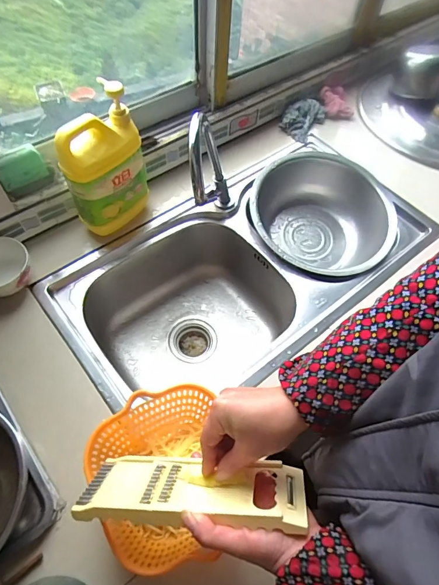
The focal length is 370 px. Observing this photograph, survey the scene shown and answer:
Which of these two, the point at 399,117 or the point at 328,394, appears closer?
the point at 328,394

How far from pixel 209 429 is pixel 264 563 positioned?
0.131 metres

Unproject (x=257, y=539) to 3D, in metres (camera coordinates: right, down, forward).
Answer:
(0.036, 0.235, 0.347)

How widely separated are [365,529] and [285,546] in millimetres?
90

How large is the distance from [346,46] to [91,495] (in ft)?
4.426

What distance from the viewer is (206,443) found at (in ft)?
1.264

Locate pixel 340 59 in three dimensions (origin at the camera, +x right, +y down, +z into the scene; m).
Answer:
(0.353, -0.682, 1.118)

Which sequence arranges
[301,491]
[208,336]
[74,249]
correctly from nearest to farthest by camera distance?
[301,491], [74,249], [208,336]

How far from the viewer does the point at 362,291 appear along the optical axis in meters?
0.728

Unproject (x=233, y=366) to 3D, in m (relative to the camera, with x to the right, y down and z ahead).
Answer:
(0.030, 0.166, 0.830)

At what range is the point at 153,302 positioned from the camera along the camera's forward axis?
0.890 metres

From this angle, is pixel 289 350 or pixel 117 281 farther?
pixel 117 281

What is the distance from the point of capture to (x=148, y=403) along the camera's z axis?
51.1cm

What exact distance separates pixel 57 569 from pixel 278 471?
0.313 metres

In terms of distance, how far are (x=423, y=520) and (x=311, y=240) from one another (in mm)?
728

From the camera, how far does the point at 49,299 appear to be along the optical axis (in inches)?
26.10

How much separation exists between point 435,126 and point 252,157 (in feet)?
1.722

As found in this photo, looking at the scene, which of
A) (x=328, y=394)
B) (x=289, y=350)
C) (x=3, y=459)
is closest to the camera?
(x=328, y=394)

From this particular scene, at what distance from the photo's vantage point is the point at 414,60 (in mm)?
1085

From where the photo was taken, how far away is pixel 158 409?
0.528m

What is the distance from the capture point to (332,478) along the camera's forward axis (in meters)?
0.363

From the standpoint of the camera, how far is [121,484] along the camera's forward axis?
41.6cm

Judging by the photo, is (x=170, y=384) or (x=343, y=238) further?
(x=343, y=238)
